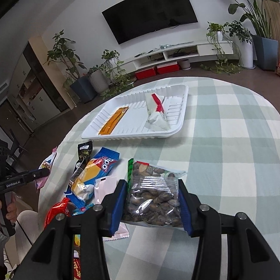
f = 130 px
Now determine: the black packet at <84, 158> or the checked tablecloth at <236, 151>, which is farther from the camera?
The black packet.
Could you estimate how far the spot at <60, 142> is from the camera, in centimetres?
185.0 centimetres.
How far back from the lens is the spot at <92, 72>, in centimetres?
200.5 centimetres.
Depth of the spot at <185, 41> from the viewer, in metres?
1.616 metres.
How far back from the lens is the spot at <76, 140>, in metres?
0.407 metres.
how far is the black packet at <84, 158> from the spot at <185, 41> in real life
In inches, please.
90.4 inches.
